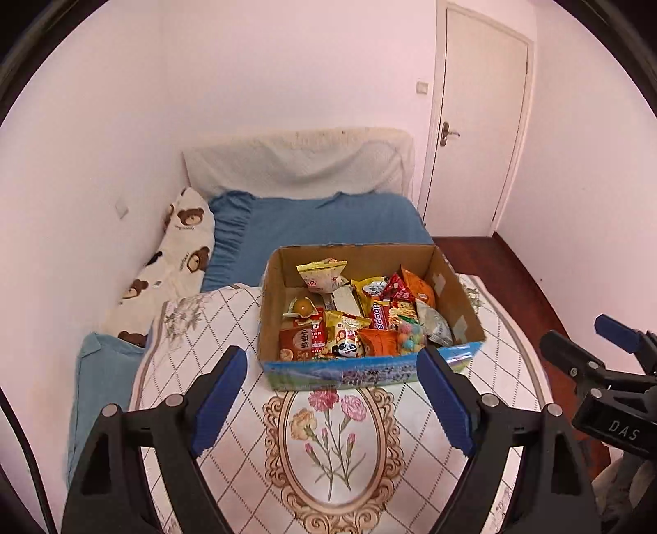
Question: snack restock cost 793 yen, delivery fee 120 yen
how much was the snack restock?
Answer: The snack restock cost 793 yen.

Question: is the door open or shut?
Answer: shut

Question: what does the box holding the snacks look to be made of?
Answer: It looks like cardboard.

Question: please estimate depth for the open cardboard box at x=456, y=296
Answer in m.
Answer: 0.422 metres.

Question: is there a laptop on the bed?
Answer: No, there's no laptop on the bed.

